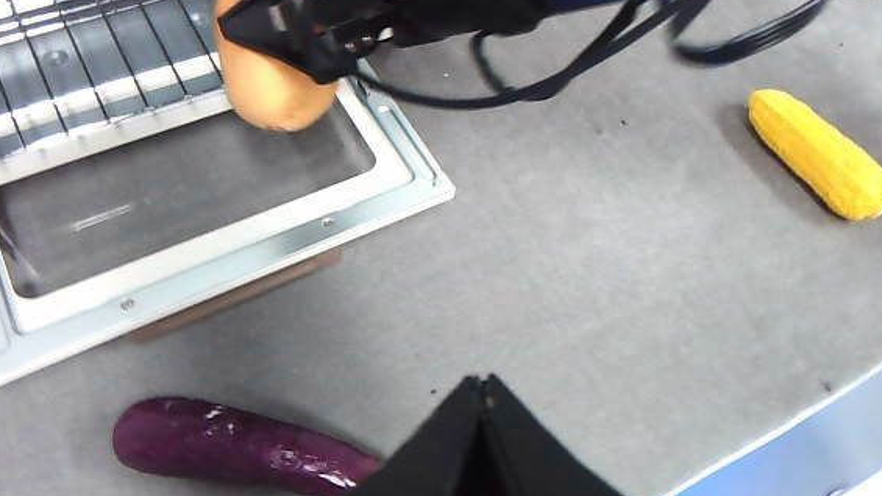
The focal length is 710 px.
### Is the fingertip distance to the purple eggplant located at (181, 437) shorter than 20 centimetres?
No

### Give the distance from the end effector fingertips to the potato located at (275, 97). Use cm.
It's 29.3 centimetres.

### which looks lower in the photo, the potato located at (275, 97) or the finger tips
The finger tips are lower in the photo.

